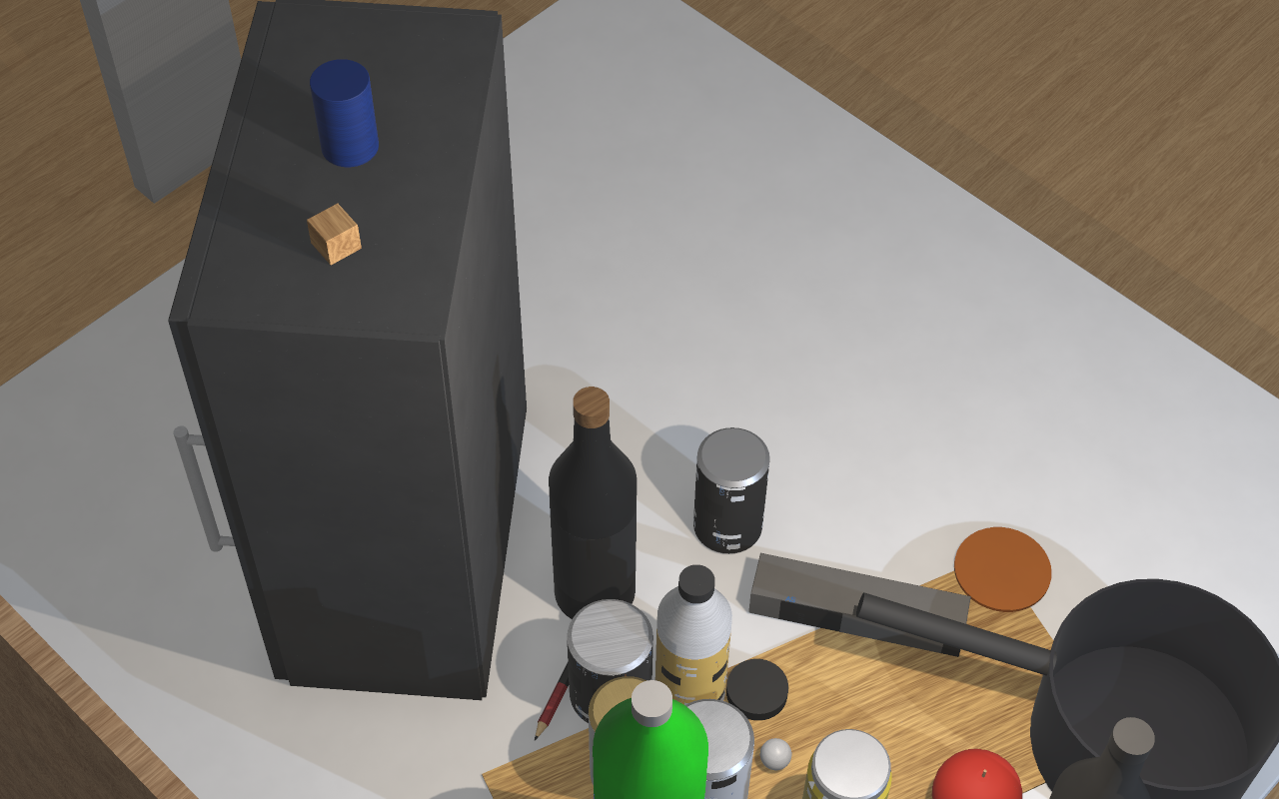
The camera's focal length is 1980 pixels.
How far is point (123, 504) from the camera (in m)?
1.906
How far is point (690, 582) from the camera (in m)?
1.634
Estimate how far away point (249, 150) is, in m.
1.462
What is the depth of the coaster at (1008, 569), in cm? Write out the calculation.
Actual size ~ 9.0 cm
Edge pixels: (954, 569), (1050, 569)
Size in the image = 1050 - 954 = 96 px
Depth = focal length * actual size / size in the image = 1980 * 9.0 / 96 = 185.6 cm
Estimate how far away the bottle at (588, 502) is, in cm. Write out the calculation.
Actual size ~ 7.3 cm
Edge pixels: (550, 502), (636, 502)
Size in the image = 636 - 550 = 86 px
Depth = focal length * actual size / size in the image = 1980 * 7.3 / 86 = 168.1 cm
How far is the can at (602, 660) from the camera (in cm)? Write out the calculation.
Actual size ~ 7.1 cm
Edge pixels: (568, 662), (651, 658)
Size in the image = sqrt((651 - 568)**2 + (662 - 658)**2) = 83 px
Depth = focal length * actual size / size in the image = 1980 * 7.1 / 83 = 169.4 cm
